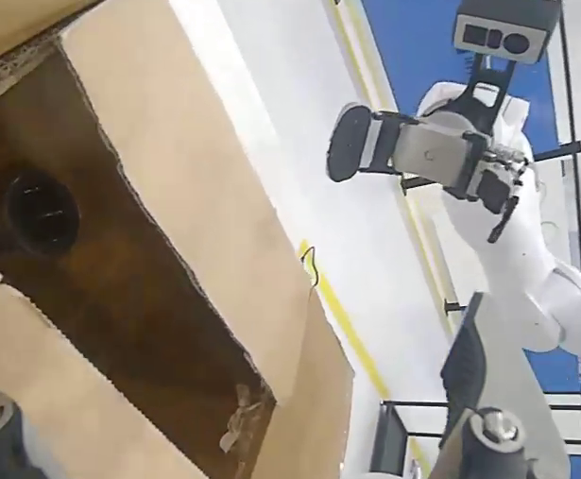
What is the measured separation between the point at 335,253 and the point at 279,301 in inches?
85.47

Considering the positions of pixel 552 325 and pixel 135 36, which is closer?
pixel 135 36

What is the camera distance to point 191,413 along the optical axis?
290mm

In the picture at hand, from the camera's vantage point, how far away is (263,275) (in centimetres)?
27.6

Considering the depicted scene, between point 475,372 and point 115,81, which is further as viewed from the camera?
point 115,81

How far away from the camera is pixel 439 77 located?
2896 millimetres

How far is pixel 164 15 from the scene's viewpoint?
23.4 centimetres

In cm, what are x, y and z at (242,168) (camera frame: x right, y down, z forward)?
(-3.0, -4.3, 28.3)

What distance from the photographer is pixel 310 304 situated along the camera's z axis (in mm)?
346

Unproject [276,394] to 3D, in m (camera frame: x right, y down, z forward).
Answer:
(-0.008, 0.091, 0.259)

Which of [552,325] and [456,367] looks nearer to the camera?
[456,367]

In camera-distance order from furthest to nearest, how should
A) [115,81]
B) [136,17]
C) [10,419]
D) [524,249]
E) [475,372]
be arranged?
[524,249] > [136,17] > [115,81] > [475,372] > [10,419]

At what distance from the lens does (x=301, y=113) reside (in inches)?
89.95

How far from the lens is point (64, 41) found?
0.154 meters

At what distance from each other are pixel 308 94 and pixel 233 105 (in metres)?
1.861

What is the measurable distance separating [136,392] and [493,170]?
0.304m

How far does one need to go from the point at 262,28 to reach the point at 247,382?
6.716 feet

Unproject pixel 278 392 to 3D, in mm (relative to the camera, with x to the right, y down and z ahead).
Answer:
(-7, 90, 262)

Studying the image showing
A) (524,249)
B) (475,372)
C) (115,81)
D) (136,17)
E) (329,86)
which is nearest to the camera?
(475,372)

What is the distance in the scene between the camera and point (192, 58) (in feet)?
0.832

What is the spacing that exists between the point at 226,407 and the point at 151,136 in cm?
17.7

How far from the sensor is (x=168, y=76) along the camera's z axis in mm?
222

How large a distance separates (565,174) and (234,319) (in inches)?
145.19
